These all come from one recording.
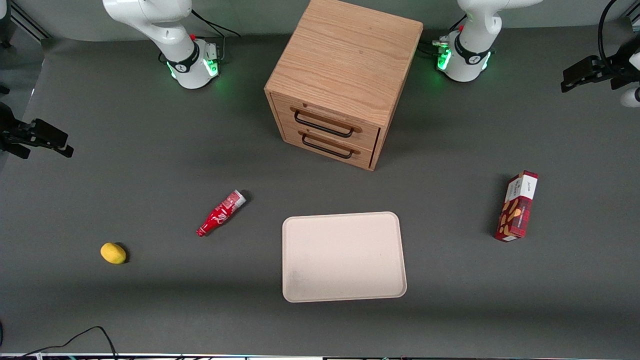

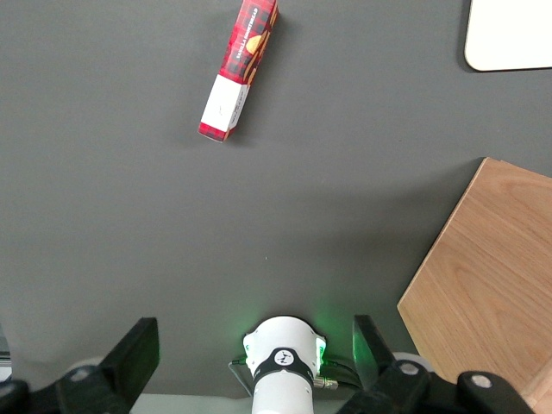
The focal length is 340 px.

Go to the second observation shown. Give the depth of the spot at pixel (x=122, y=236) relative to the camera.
around 69.1 cm

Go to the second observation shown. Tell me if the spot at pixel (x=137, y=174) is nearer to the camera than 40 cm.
no

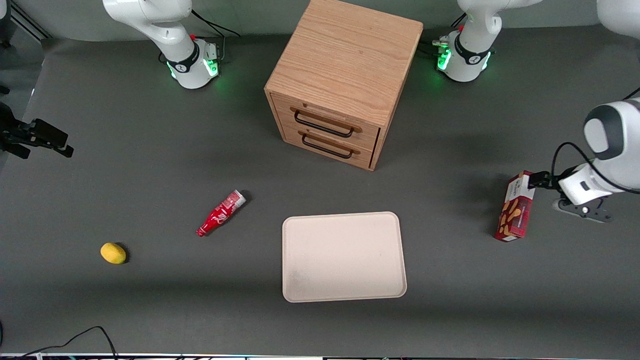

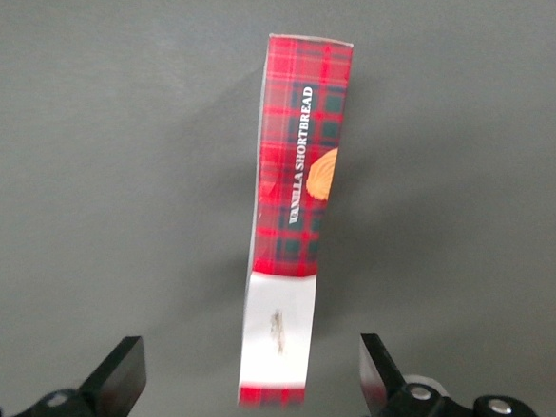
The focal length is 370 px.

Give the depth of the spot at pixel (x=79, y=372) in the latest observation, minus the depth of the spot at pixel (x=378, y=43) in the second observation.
-22.4 cm

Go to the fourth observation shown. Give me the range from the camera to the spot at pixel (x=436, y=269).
around 31.5 cm

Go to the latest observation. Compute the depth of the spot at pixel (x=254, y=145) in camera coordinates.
around 28.2 cm

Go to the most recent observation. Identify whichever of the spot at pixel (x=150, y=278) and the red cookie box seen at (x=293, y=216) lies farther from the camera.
the spot at pixel (x=150, y=278)

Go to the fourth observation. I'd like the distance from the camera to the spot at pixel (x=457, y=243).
around 31.0 cm

